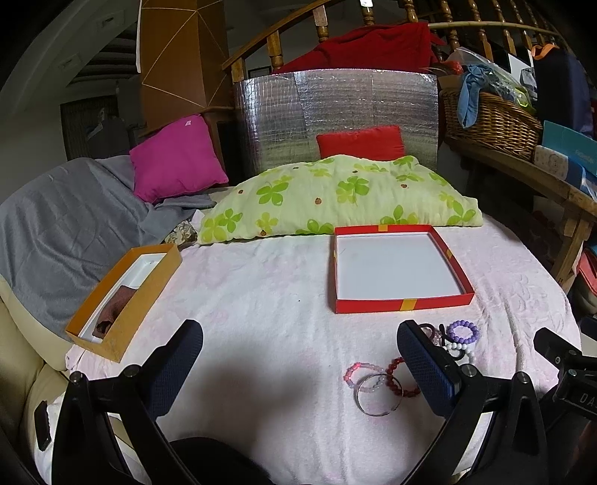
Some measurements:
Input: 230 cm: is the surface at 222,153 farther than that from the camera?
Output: no
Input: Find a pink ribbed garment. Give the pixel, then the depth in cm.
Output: I don't see any pink ribbed garment in this image.
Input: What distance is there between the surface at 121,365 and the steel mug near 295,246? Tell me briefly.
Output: I don't see a steel mug.
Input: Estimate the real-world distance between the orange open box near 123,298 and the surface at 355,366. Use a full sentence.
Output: The 3D distance between the orange open box near 123,298 and the surface at 355,366 comes to 51.5 cm.
